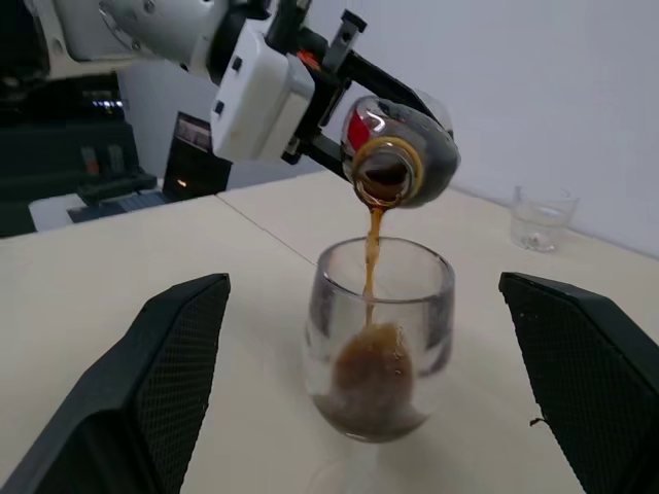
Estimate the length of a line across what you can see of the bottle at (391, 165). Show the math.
Real span ~ 4.5 cm
Edges: (376, 206), (414, 110)
Span in pixels = sqrt((414 - 376)**2 + (206 - 110)**2) = 103 px
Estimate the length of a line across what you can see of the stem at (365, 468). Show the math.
Real span ~ 1.8 cm
Edges: (349, 467), (376, 470)
Span in pixels = sqrt((376 - 349)**2 + (470 - 467)**2) = 27 px
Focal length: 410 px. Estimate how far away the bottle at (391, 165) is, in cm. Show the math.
Depth = focal length * real span / span in pixels = 410 * 4.5 / 103 = 17.9 cm
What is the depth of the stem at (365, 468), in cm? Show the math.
Depth = focal length * real span / span in pixels = 410 * 1.8 / 27 = 27.3 cm
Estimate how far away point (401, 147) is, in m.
0.163
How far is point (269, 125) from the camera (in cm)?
16.6
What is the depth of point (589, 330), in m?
0.069
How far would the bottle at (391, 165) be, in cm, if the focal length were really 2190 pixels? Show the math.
Depth = focal length * real span / span in pixels = 2190 * 4.5 / 103 = 95.7 cm
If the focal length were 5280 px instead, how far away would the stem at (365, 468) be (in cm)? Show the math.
Depth = focal length * real span / span in pixels = 5280 * 1.8 / 27 = 352.0 cm
